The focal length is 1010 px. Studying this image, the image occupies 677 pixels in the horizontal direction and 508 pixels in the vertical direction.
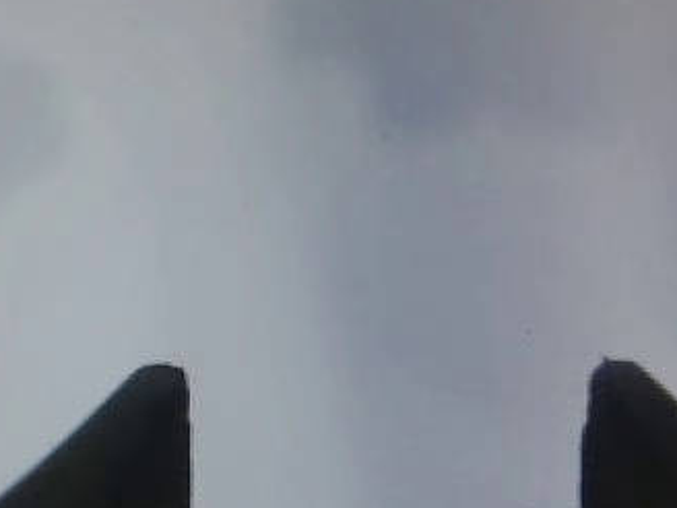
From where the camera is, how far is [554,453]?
0.298 meters

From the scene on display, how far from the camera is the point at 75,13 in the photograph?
0.276 meters

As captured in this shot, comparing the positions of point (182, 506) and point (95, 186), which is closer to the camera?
point (182, 506)

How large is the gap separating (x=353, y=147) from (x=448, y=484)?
0.326 feet

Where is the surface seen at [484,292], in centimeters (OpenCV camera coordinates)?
(4.2, 1.1, 29.3)

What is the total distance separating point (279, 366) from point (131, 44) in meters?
0.098

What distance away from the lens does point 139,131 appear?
28.0 cm

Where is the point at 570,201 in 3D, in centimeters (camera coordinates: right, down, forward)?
(6.8, -1.5, 29.4)

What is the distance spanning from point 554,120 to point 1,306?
0.533ft

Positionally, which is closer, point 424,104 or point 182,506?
point 182,506

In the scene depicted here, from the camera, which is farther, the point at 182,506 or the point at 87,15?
the point at 87,15

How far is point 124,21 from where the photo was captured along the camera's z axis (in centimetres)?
27.7

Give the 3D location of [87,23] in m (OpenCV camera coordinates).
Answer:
(-0.069, -0.063, 0.276)

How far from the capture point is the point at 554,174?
29.3 centimetres

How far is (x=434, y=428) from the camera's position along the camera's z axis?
29.4 centimetres

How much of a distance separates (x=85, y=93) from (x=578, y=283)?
0.150 m

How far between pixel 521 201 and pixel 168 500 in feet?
0.655

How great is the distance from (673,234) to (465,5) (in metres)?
0.091

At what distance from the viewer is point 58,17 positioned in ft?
0.904

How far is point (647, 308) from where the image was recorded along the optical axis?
0.298 meters

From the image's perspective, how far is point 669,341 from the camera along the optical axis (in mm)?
299
